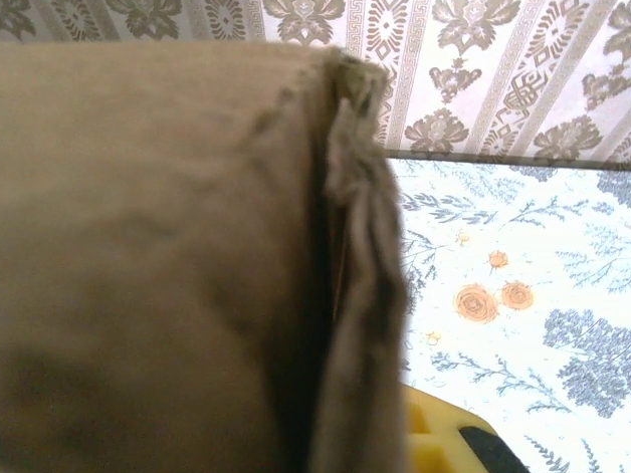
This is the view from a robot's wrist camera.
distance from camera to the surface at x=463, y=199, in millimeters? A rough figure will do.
It's roughly 417 millimeters from the lens.
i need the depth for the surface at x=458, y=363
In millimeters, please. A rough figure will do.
329 millimeters.
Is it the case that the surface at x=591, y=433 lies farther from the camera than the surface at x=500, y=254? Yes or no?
no
